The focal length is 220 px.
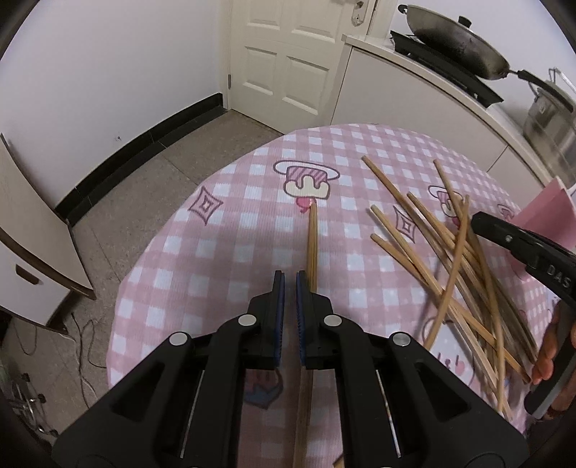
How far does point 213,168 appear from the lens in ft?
3.613

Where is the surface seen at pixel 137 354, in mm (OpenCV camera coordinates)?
(-87, 76, 88)

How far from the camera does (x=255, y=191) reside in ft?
0.525

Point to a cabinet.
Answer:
[22, 245]

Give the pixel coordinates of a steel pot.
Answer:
(551, 115)

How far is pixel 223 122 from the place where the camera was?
52.50 inches

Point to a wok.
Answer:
(454,40)

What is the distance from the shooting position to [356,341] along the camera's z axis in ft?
0.214

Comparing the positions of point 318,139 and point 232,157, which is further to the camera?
point 232,157

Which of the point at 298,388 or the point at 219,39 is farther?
the point at 219,39

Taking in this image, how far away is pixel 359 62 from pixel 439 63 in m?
0.173

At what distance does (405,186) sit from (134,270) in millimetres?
229

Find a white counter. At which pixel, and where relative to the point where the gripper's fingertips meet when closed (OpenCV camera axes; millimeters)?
[433,80], offset (268, -299, 156)

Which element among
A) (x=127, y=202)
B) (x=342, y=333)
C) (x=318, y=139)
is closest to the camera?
(x=342, y=333)

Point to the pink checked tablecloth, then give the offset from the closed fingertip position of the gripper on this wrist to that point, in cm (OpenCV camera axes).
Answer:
(230, 230), offset (-3.8, -2.9, 1.0)

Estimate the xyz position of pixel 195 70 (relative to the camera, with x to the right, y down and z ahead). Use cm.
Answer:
(-58.7, -94.7, 105.6)

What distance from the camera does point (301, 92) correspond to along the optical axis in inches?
40.44

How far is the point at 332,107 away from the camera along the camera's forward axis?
0.479 m

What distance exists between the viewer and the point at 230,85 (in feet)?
4.153

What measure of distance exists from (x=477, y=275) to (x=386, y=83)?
0.396 metres

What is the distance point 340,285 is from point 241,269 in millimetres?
61

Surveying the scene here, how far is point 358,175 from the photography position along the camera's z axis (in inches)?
7.22
